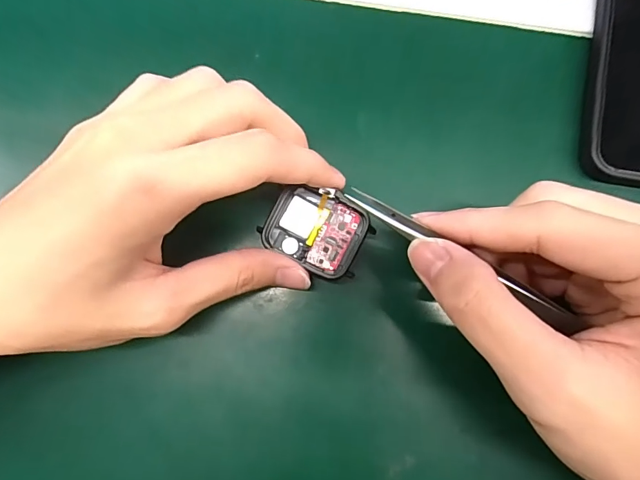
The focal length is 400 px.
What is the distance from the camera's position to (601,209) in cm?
14.3

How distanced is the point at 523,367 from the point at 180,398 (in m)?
0.149

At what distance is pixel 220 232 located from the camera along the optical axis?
198mm

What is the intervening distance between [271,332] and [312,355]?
0.023 m

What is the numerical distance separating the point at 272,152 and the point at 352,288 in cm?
8.5

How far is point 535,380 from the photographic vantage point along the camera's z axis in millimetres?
126

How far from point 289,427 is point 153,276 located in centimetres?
9.7

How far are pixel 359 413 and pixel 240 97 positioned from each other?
0.495 feet

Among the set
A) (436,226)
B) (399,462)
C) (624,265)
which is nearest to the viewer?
(624,265)

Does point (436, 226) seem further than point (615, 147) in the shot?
No

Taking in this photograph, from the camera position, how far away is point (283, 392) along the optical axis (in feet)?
0.630

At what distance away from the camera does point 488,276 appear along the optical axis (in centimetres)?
13.9

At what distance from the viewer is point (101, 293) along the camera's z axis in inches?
5.57

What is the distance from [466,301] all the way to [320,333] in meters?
0.084

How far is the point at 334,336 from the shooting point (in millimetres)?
199

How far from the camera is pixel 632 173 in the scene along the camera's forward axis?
0.199 m

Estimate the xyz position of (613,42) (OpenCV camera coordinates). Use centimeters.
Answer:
(14.4, -9.7, 20.6)

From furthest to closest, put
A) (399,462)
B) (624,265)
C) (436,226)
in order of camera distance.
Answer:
(399,462), (436,226), (624,265)

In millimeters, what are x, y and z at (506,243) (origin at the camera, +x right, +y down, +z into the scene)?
(65, 1, 143)

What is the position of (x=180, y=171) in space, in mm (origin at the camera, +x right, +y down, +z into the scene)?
(-47, -23, 134)

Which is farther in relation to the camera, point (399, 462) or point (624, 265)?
point (399, 462)

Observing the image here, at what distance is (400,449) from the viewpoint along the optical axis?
187 millimetres

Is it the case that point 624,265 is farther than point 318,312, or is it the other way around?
point 318,312
